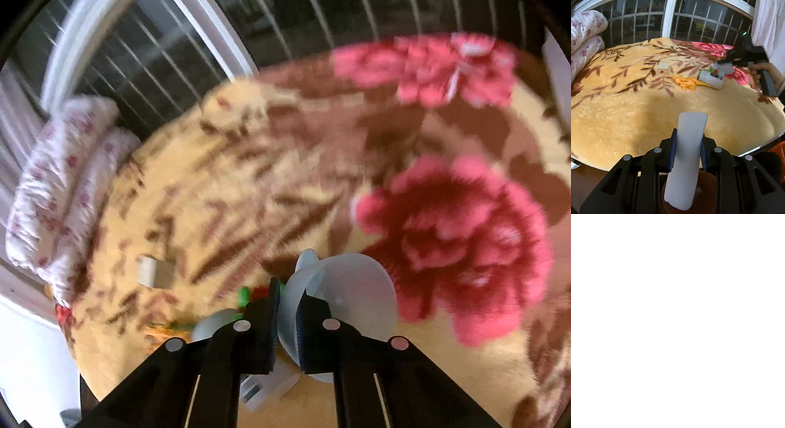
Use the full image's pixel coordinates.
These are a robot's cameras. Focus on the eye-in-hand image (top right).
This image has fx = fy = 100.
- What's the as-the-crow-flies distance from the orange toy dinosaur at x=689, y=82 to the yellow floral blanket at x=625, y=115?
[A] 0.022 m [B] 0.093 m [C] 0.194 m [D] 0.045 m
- C
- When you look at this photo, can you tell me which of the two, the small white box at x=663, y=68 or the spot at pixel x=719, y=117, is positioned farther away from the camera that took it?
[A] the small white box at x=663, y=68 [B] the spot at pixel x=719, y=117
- A
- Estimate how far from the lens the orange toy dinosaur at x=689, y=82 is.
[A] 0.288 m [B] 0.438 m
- A
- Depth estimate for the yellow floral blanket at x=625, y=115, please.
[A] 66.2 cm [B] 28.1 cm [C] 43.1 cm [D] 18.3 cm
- D
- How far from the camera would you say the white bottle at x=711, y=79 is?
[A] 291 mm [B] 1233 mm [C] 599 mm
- A
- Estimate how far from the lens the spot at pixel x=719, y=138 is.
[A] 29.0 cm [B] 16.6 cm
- B
